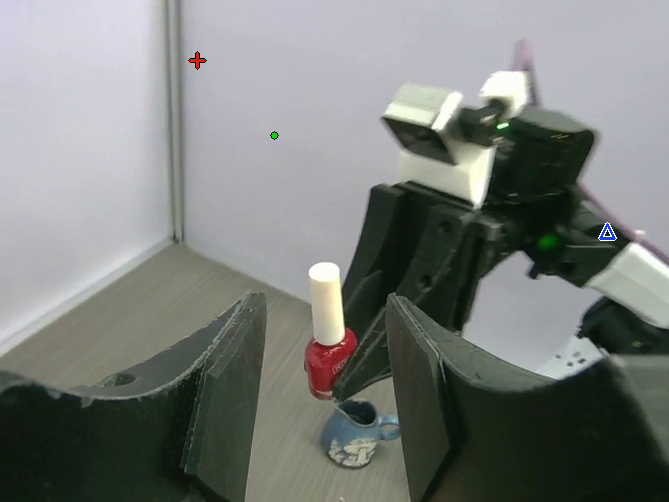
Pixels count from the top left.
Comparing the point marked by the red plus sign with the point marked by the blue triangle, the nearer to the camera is the point marked by the blue triangle.
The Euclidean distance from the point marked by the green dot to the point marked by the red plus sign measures 213 millimetres.
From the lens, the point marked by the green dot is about 817 millimetres away.
